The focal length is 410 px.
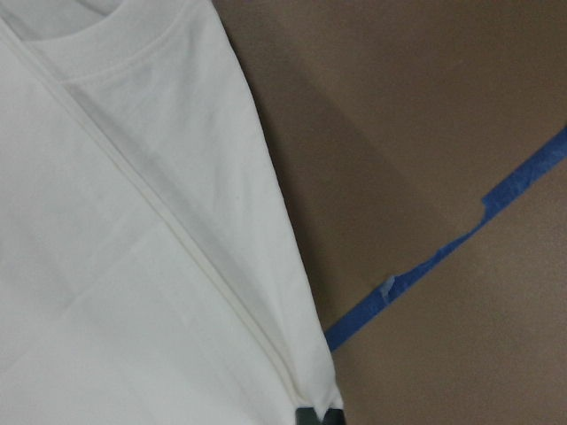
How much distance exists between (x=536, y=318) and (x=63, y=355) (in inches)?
9.33

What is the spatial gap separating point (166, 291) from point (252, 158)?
0.252 ft

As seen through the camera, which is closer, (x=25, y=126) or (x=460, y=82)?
(x=460, y=82)

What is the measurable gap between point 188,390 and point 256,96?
0.14 metres

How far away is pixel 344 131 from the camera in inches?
7.22

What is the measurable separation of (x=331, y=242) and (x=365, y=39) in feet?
0.30

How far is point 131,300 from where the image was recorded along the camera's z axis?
0.20 metres

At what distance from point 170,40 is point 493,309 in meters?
0.19

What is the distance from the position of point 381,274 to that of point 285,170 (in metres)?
0.07

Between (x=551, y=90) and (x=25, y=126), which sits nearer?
(x=551, y=90)

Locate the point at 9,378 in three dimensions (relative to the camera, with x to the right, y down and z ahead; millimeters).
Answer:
(-150, 92, 223)

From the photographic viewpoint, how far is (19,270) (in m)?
0.21

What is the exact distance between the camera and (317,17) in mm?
177

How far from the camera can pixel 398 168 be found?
18.4 cm

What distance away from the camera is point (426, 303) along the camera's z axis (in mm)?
193

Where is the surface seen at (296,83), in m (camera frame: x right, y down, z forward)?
(0.005, -0.057, 0.182)

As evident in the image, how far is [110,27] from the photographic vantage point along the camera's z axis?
0.605ft

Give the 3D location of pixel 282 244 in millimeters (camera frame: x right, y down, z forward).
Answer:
(-1, 15, 177)

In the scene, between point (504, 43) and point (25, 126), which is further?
point (25, 126)

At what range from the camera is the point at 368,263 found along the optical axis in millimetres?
192

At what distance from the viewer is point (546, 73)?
0.17 m
